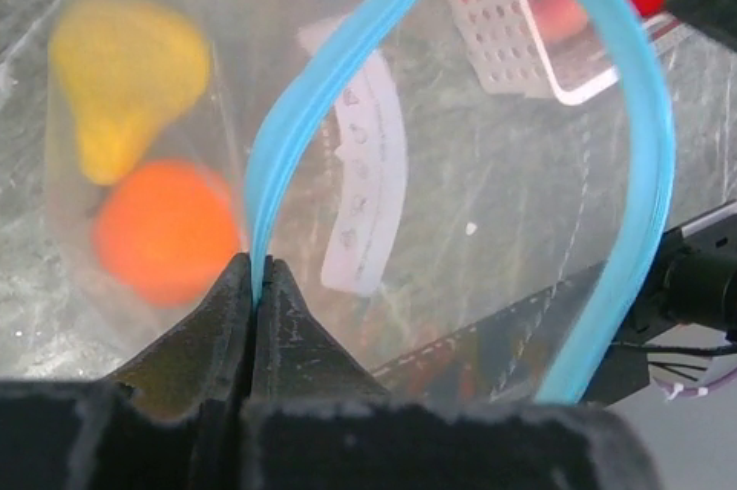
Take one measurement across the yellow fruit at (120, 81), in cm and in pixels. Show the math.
Actual size ≈ 8.7 cm
Edge pixels: (57, 21), (166, 126)
Apparent size = √((166 − 57)² + (126 − 21)²) = 151 px
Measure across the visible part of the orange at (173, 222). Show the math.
Actual size ≈ 8.5 cm
Edge pixels: (126, 286), (212, 172)
Apparent size = √((212 − 126)² + (286 − 172)²) = 143 px
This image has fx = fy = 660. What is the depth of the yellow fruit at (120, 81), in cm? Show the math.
Depth = focal length × actual size / apparent size = 660 × 8.7 / 151 = 38.0 cm
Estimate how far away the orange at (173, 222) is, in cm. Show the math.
Depth = focal length × actual size / apparent size = 660 × 8.5 / 143 = 39.2 cm
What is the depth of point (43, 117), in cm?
38.6
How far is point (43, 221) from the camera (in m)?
0.390
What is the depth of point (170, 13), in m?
0.402
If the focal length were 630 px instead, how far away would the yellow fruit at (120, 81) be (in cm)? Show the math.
Depth = focal length × actual size / apparent size = 630 × 8.7 / 151 = 36.3 cm
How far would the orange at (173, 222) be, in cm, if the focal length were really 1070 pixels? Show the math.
Depth = focal length × actual size / apparent size = 1070 × 8.5 / 143 = 63.6 cm
